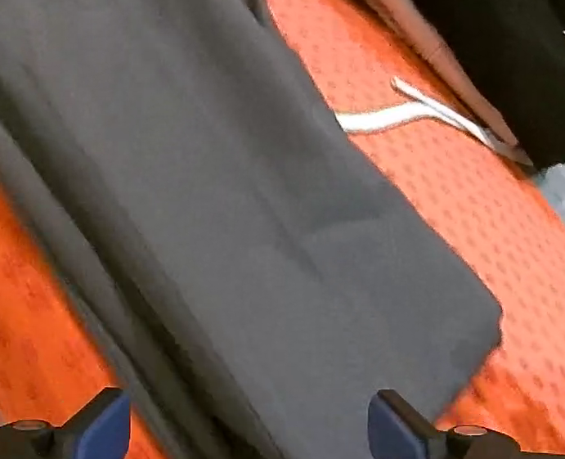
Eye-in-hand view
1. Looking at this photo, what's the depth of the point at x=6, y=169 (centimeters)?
22.4 centimeters
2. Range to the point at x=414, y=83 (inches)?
24.0 inches
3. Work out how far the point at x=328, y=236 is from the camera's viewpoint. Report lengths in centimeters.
31.8 centimeters
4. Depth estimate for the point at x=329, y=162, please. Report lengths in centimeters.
35.1 centimeters
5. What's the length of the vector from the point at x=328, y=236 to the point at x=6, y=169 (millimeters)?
164 millimeters
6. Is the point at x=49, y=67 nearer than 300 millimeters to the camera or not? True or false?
true
